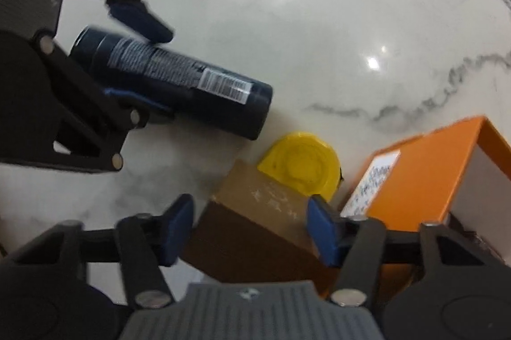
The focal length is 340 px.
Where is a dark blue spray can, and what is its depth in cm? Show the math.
Pixel: (186, 73)
Opposite edges: (161, 106), (179, 53)
Size in the image = sqrt((179 - 161)**2 + (106 - 53)**2) = 56 px
Actual size ~ 3.4 cm
Distance = focal length * actual size / size in the image = 340 * 3.4 / 56 = 20.6 cm
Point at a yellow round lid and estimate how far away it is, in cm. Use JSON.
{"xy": [302, 169], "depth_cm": 19.5}
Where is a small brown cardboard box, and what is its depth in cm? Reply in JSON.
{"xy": [257, 224], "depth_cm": 12.0}
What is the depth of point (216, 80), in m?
0.192
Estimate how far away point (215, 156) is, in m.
0.218
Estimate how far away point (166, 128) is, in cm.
22.3
